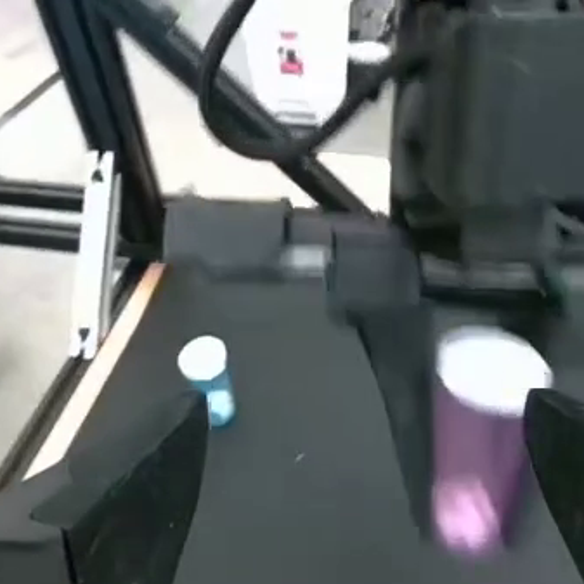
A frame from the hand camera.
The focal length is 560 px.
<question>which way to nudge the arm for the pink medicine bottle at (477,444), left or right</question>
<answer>right</answer>
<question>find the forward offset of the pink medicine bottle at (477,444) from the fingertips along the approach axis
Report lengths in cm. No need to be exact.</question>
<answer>3 cm</answer>
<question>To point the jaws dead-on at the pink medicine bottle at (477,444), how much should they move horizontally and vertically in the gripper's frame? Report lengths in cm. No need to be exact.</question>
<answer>right: 3 cm; down: 3 cm</answer>
